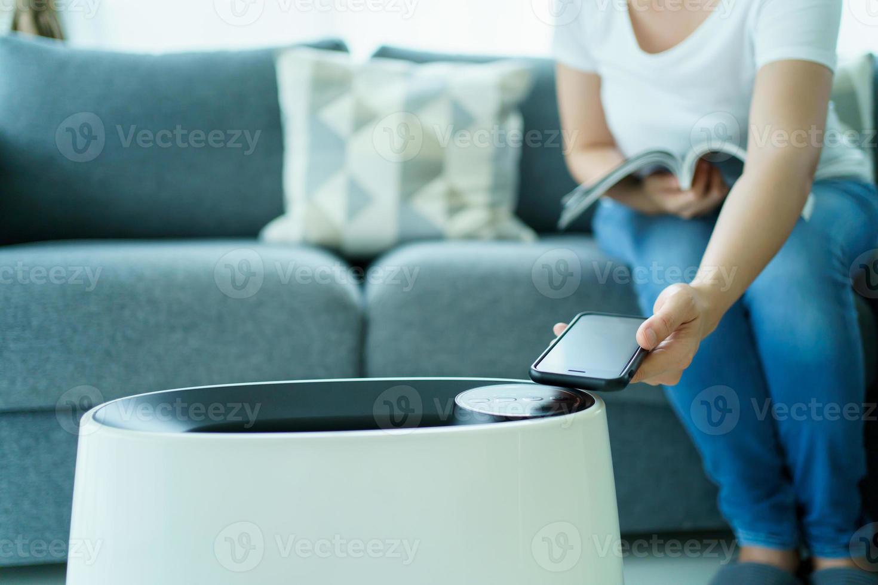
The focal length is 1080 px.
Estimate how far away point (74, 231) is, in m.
2.19
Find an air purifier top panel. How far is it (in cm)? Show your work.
Pixel: (339, 406)
Opposite edges: (93, 413), (592, 399)
Apparent size = √((592 - 93)² + (413 - 399)²) = 499 px
Real size ≈ 47.4 cm
Depth = focal length × real size / apparent size = 1080 × 47.4 / 499 = 102.6 cm
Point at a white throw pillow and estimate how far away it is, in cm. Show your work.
Pixel: (398, 150)
Opposite edges: (285, 153), (519, 150)
Apparent size = √((519 - 285)² + (153 - 150)²) = 234 px
Real size ≈ 46.7 cm
Depth = focal length × real size / apparent size = 1080 × 46.7 / 234 = 215.5 cm
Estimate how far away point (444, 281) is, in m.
1.64
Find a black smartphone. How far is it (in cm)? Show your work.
Pixel: (592, 353)
Opposite edges: (530, 375), (645, 319)
Apparent size = √((645 - 530)² + (375 - 319)²) = 128 px
Real size ≈ 12.5 cm
Depth = focal length × real size / apparent size = 1080 × 12.5 / 128 = 105.5 cm
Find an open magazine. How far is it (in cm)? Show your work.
Pixel: (645, 166)
Opposite edges: (563, 202), (735, 144)
Apparent size = √((735 - 563)² + (202 - 144)²) = 182 px
Real size ≈ 25.5 cm
Depth = focal length × real size / apparent size = 1080 × 25.5 / 182 = 151.3 cm
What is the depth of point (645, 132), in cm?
170.7
